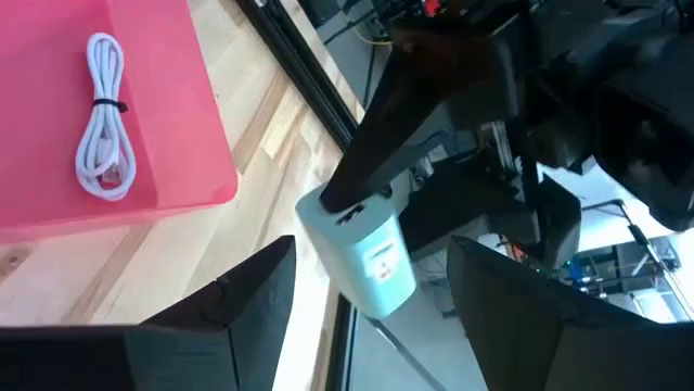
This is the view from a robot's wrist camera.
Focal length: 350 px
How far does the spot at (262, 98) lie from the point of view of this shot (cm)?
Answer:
41.1 cm.
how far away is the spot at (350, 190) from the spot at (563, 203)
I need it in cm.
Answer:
11.5 cm.
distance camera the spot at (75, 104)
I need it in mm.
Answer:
222 mm.
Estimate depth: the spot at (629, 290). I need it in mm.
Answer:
3164 mm.
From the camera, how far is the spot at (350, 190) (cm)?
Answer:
13.4 cm.
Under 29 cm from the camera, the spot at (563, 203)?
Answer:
Yes.
